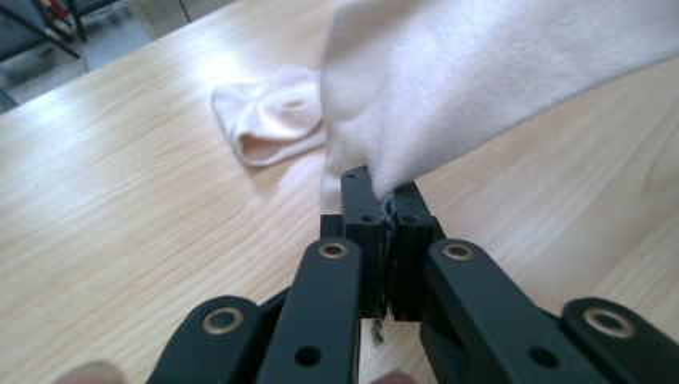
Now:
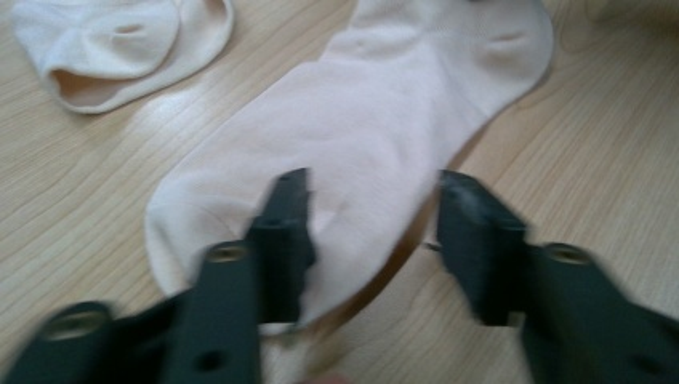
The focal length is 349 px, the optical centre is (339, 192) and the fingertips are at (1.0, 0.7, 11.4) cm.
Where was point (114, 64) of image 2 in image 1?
[279, 130]
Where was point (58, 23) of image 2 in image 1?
[243, 98]
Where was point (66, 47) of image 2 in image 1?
[248, 116]
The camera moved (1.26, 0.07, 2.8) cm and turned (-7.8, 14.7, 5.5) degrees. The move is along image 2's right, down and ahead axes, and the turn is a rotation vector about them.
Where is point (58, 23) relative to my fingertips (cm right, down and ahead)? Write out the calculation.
In image 1: (243, 98)
Lens distortion: small
With the camera's turn undone = (243, 98) rotated by (7.8, -14.7, -5.5) degrees = (116, 46)
Parallax in x = 116 − 58 = 58 px
Pixels from centre = 116 − 339 = -223 px
Depth = (focal length × move right − pixels from centre × move ahead) ÷ parallax = (349 × 1.26 − (-223) × 2.8) ÷ 58 = (439.74 − (-624.4)) ÷ 58 = 1064.14 ÷ 58 = 18.3 cm
Right of the camera ≈ -14.9 cm
Down from the camera ≈ -9.0 cm
From the fingertips = (right, down, depth) − fingertips = (-14.9, -9.0, 18.3) − (1.0, 0.7, 11.4) = (-15.9, -9.7, 6.9) cm
Between the fingers? no
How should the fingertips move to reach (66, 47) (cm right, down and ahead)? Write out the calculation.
In image 1: (248, 116)
Lens distortion: small
With the camera's turn undone = (248, 116) rotated by (7.8, -14.7, -5.5) degrees = (126, 68)
Parallax in x = 126 − 66 = 60 px
Pixels from centre = 126 − 339 = -213 px
Depth = (focal length × move right − pixels from centre × move ahead) ÷ parallax = (349 × 1.26 − (-213) × 2.8) ÷ 60 = (439.74 − (-596.4)) ÷ 60 = 1036.14 ÷ 60 = 17.3 cm
Right of the camera ≈ -13.7 cm
Down from the camera ≈ -7.3 cm
From the fingertips = (right, down, depth) − fingertips = (-13.7, -7.3, 17.3) − (1.0, 0.7, 11.4) = (-14.7, -8.0, 5.9) cm
Between the fingers? no
